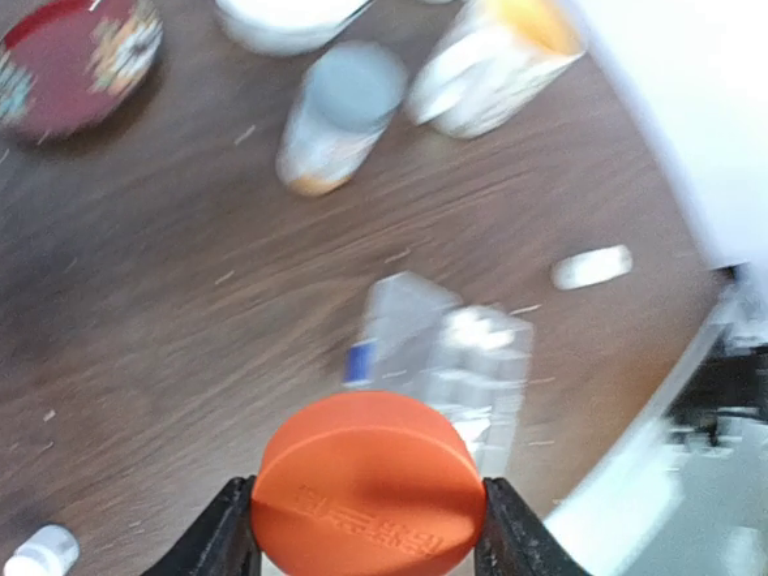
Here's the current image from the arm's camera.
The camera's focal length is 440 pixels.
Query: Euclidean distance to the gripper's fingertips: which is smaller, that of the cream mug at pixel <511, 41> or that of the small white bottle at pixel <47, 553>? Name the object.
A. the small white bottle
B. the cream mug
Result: A
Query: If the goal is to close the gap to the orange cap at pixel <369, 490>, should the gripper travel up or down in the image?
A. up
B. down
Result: A
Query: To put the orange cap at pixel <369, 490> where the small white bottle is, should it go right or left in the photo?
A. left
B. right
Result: A
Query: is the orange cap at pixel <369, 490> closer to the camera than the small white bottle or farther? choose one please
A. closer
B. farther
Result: A
